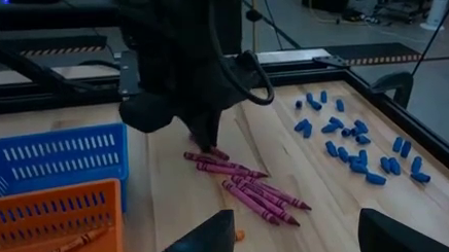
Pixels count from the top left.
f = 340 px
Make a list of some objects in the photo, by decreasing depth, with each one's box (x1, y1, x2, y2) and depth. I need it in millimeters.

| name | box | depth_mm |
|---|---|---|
| blue pencil cap eraser | [366, 172, 386, 185] | 424 |
| purple crayon | [232, 176, 289, 209] | 409 |
| purple crayon | [222, 180, 280, 225] | 371 |
| purple crayon | [245, 192, 301, 226] | 371 |

